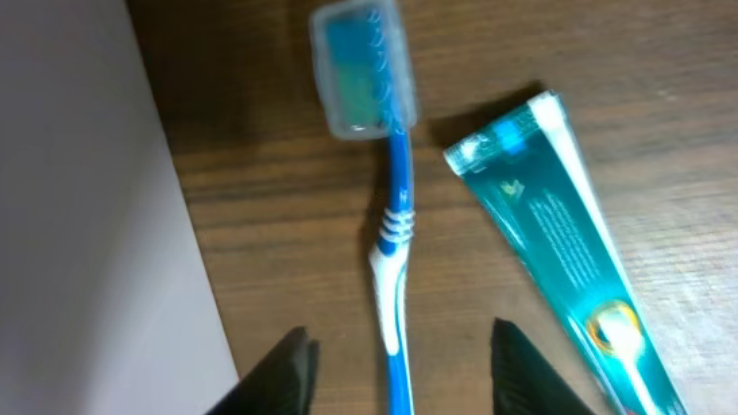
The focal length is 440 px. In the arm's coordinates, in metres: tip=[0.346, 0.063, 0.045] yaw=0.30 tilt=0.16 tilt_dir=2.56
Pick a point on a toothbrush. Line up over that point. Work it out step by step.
Toothbrush: at (390, 253)
Spot straight below the gripper: (400, 249)
Offset right in the picture ≈ -0.003 m
Offset up in the picture ≈ -0.002 m
Picture right, in the arm's axes = (cos(yaw), sin(yaw)) = (cos(0.30), sin(0.30)) = (0.955, 0.296)
Picture up, in the arm's axes = (-sin(yaw), cos(yaw)) = (-0.296, 0.955)
Move = offset right × picture right + offset up × picture up = -0.003 × (0.955, 0.296) + (-0.002) × (-0.296, 0.955) = (-0.002, -0.003) m
Goal = tip + move = (0.346, 0.063) + (-0.002, -0.003) = (0.344, 0.060) m
Length of the move = √((-0.002)² + (-0.003)²) = 0.004 m
Lined up before moving (within 0.02 m)? 0.004 < 0.02, so yes
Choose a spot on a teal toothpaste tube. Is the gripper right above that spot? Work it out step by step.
Teal toothpaste tube: at (516, 162)
Spot straight below the gripper: (400, 249)
Offset right in the picture ≈ 0.033 m
Offset up in the picture ≈ 0.032 m
Picture right, in the arm's axes = (cos(yaw), sin(yaw)) = (cos(0.30), sin(0.30)) = (0.955, 0.296)
Picture up, in the arm's axes = (-sin(yaw), cos(yaw)) = (-0.296, 0.955)
Move = offset right × picture right + offset up × picture up = 0.033 × (0.955, 0.296) + 0.032 × (-0.296, 0.955) = (0.022, 0.040) m
Goal = tip + move = (0.346, 0.063) + (0.022, 0.040) = (0.368, 0.103) m
Length of the move = √(0.022² + 0.040²) = 0.046 m
Lined up (within 0.02 m)? 0.046 ≥ 0.02, so no
